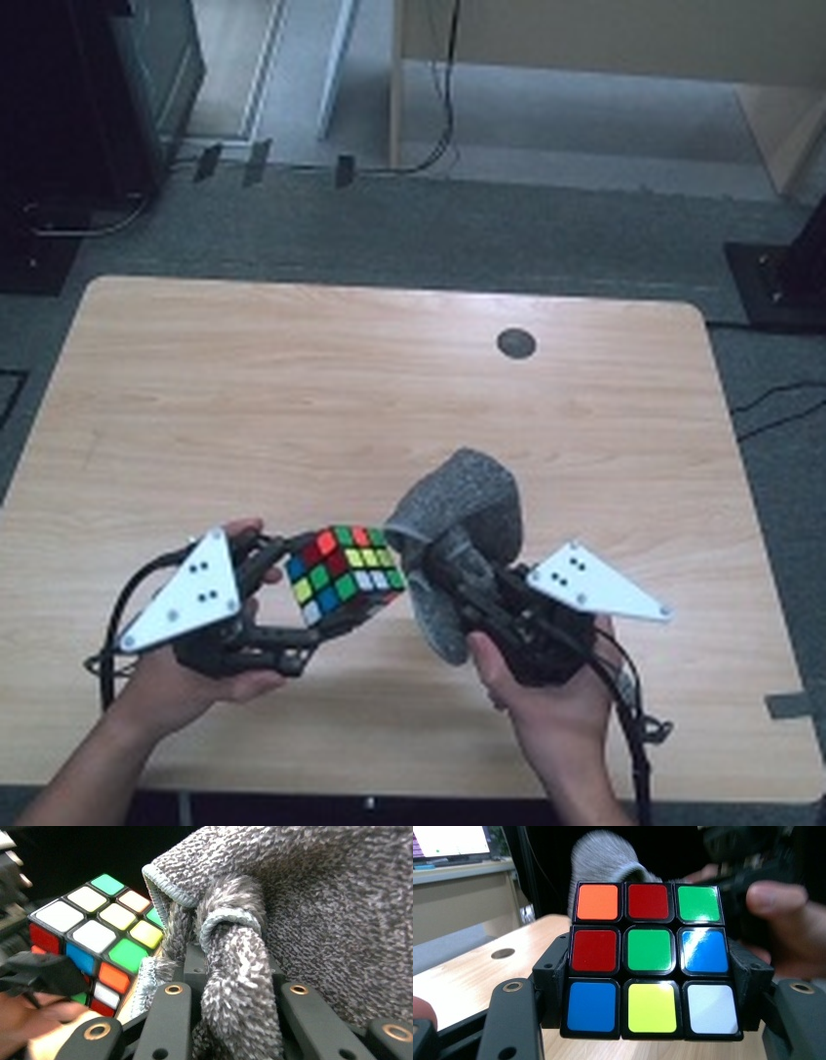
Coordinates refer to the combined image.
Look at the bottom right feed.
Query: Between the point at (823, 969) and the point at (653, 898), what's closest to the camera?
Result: point at (653, 898)
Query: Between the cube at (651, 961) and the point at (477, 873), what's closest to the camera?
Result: cube at (651, 961)
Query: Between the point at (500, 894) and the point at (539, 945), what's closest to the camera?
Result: point at (539, 945)
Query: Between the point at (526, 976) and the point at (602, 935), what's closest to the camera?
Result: point at (602, 935)
